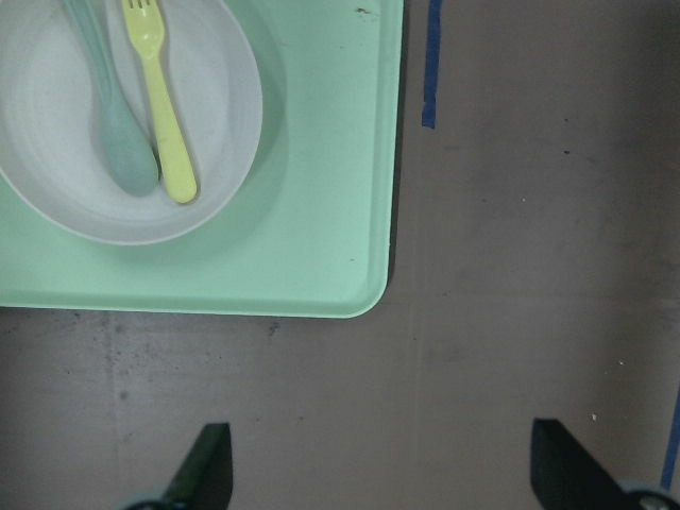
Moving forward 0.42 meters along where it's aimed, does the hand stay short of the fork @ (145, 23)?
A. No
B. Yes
A
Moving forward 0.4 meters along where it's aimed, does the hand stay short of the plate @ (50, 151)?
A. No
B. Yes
A
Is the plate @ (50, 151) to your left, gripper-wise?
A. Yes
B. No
A
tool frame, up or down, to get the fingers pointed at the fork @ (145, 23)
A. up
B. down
A
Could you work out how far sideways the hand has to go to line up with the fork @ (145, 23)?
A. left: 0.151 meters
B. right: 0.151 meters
A
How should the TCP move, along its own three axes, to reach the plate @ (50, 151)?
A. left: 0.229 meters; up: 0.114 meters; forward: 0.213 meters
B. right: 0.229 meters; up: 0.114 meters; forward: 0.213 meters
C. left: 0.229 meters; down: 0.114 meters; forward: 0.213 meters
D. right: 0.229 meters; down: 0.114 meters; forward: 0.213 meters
A
